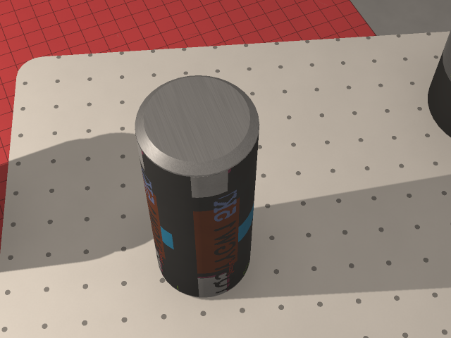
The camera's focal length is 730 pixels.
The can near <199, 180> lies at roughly 11.7 inches from the camera.
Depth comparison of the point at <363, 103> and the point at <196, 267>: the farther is the point at <363, 103>.
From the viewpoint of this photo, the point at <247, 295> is 16.0 inches away.
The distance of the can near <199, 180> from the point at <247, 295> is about 5.1 inches.
